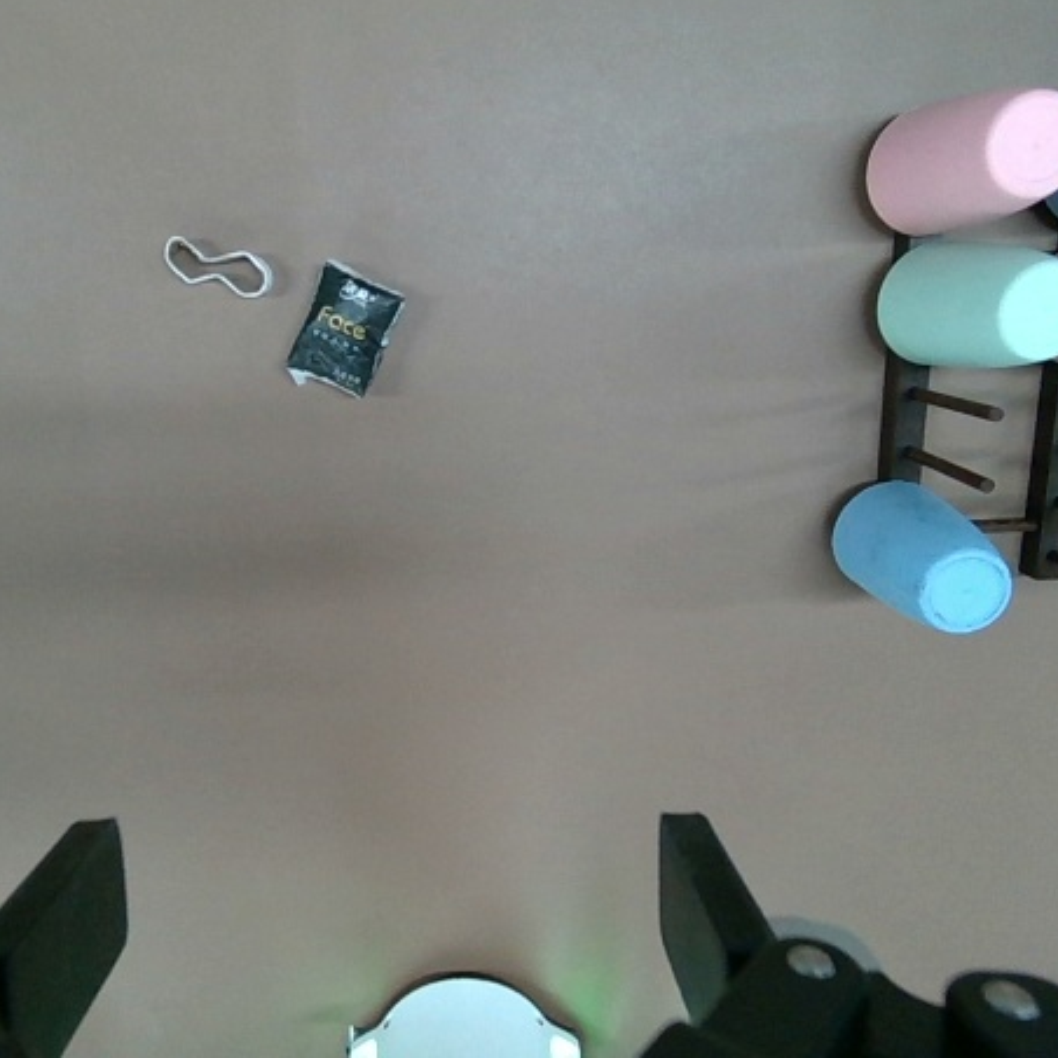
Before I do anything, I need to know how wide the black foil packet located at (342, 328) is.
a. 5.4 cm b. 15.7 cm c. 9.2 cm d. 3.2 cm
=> a
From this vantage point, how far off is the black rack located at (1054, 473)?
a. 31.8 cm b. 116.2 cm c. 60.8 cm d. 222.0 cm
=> c
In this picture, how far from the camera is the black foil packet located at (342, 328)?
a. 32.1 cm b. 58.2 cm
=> b
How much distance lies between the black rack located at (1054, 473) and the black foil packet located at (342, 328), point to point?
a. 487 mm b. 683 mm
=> a
